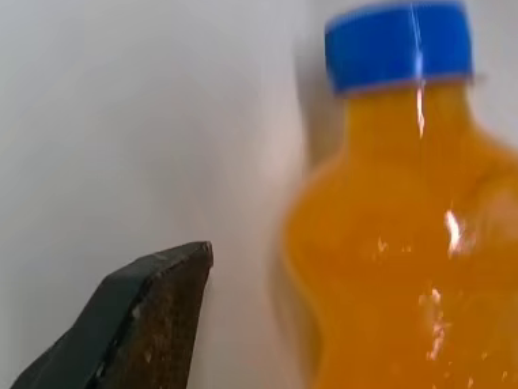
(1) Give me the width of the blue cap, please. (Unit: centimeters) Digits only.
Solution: 1.6
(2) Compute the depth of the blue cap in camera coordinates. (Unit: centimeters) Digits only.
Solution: 10.1
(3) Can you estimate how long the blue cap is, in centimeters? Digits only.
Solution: 2.8
